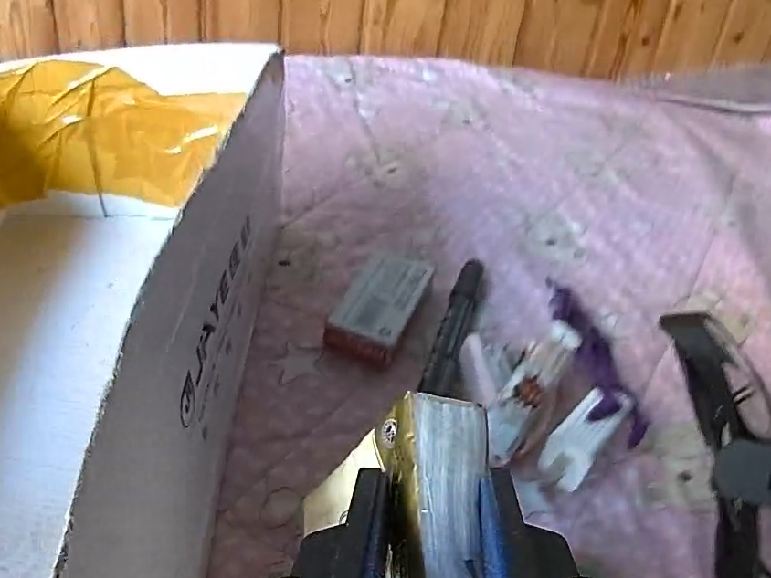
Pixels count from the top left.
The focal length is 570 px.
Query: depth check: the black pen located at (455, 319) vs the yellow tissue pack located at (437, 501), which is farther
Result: black pen
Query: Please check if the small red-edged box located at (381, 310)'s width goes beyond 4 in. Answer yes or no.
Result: no
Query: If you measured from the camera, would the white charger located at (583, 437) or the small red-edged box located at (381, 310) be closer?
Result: white charger
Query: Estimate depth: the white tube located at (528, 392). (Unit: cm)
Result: 24.5
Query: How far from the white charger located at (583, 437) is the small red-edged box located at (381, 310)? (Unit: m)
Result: 0.120
